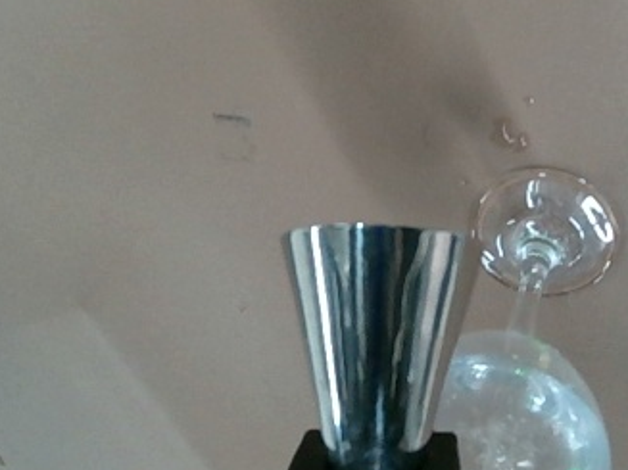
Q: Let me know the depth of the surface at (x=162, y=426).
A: 52.8 centimeters
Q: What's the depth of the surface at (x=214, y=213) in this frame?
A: 40.9 centimeters
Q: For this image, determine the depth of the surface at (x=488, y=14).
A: 29.6 centimeters
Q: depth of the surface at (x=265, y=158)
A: 37.7 centimeters
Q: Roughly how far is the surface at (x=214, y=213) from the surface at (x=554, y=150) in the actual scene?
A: 18.5 centimeters
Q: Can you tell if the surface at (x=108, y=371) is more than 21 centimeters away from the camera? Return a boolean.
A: True
